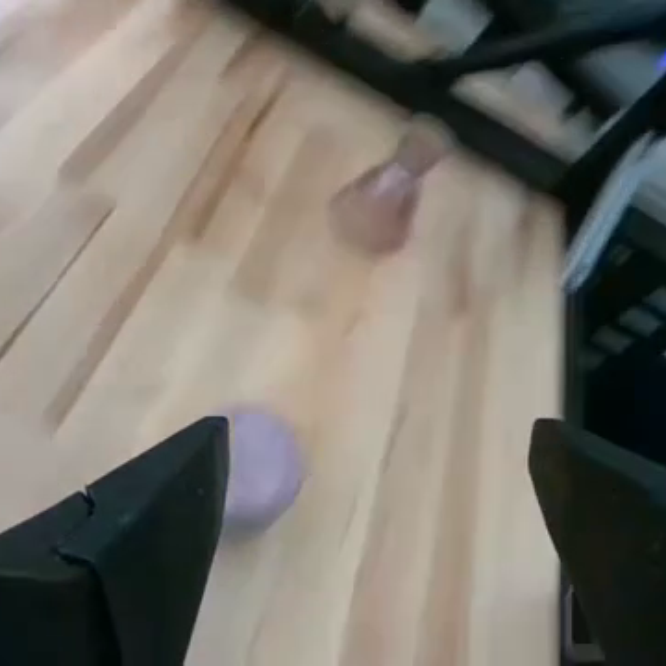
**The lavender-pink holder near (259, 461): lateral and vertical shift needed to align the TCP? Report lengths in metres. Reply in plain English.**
0.045 metres to the left and 0.104 metres down should do it.

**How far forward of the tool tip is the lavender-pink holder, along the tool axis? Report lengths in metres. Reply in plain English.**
Close to 0.164 metres.

